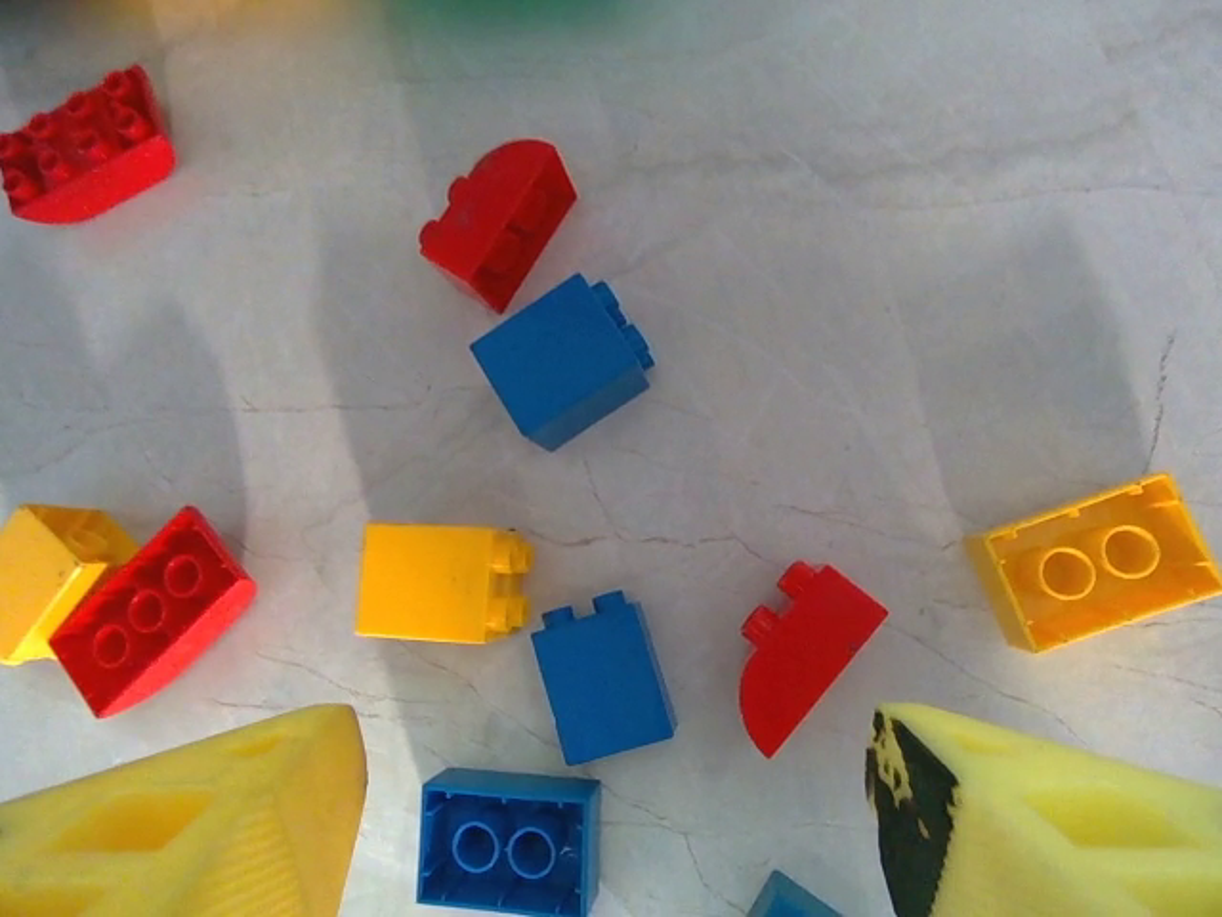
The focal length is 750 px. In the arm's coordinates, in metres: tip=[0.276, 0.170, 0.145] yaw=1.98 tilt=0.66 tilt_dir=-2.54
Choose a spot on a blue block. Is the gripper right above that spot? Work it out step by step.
Blue block: pixel (602, 673)
Going straight down, the gripper lands at: (680, 659)
Offset right in the image: about -0.022 m
Offset up in the image: about -0.003 m
Image right, in the arm's axes = (cos(yaw), sin(yaw)) = (cos(1.98), sin(1.98)) = (-0.398, 0.917)
Image up, in the arm's axes = (-sin(yaw), cos(yaw)) = (-0.917, -0.398)
Move = offset right * image right + offset up * image up = -0.022 * (-0.398, 0.917) + (-0.003) * (-0.917, -0.398) = (0.012, -0.019) m
Target = tip + move = (0.276, 0.170) + (0.012, -0.019) = (0.288, 0.151) m
Length of the move = sqrt(0.012^2 + (-0.019)^2) = 0.022 m
Lined up (within 0.02 m)? 0.022 >= 0.02, so no
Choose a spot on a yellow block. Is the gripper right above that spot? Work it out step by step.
Yellow block: pixel (443, 583)
Going straight down, the gripper lands at: (680, 659)
Offset right in the image: about -0.063 m
Offset up in the image: about 0.023 m
Image right, in the arm's axes = (cos(yaw), sin(yaw)) = (cos(1.98), sin(1.98)) = (-0.398, 0.917)
Image up, in the arm's axes = (-sin(yaw), cos(yaw)) = (-0.917, -0.398)
Move = offset right * image right + offset up * image up = -0.063 * (-0.398, 0.917) + 0.023 * (-0.917, -0.398) = (0.004, -0.067) m
Target = tip + move = (0.276, 0.170) + (0.004, -0.067) = (0.280, 0.103) m
Length of the move = sqrt(0.004^2 + (-0.067)^2) = 0.067 m
Lined up (within 0.02 m)? 0.067 >= 0.02, so no
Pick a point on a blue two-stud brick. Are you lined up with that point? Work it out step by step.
Blue two-stud brick: pixel (506, 841)
Going straight down, the gripper lands at: (680, 659)
Offset right in the image: about -0.049 m
Offset up in the image: about -0.048 m
Image right, in the arm's axes = (cos(yaw), sin(yaw)) = (cos(1.98), sin(1.98)) = (-0.398, 0.917)
Image up, in the arm's axes = (-sin(yaw), cos(yaw)) = (-0.917, -0.398)
Move = offset right * image right + offset up * image up = -0.049 * (-0.398, 0.917) + (-0.048) * (-0.917, -0.398) = (0.064, -0.026) m
Target = tip + move = (0.276, 0.170) + (0.064, -0.026) = (0.340, 0.144) m
Length of the move = sqrt(0.064^2 + (-0.026)^2) = 0.069 m
Lined up (within 0.02 m)? 0.069 >= 0.02, so no
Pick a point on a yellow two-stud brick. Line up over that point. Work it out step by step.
Yellow two-stud brick: pixel (1093, 562)
Going straight down, the gripper lands at: (680, 659)
Offset right in the image: about 0.107 m
Offset up in the image: about 0.026 m
Image right, in the arm's axes = (cos(yaw), sin(yaw)) = (cos(1.98), sin(1.98)) = (-0.398, 0.917)
Image up, in the arm's axes = (-sin(yaw), cos(yaw)) = (-0.917, -0.398)
Move = offset right * image right + offset up * image up = 0.107 * (-0.398, 0.917) + 0.026 * (-0.917, -0.398) = (-0.066, 0.088) m
Target = tip + move = (0.276, 0.170) + (-0.066, 0.088) = (0.210, 0.258) m
Length of the move = sqrt((-0.066)^2 + 0.088^2) = 0.110 m
Already lined up (within 0.02 m)? 0.110 >= 0.02, so no
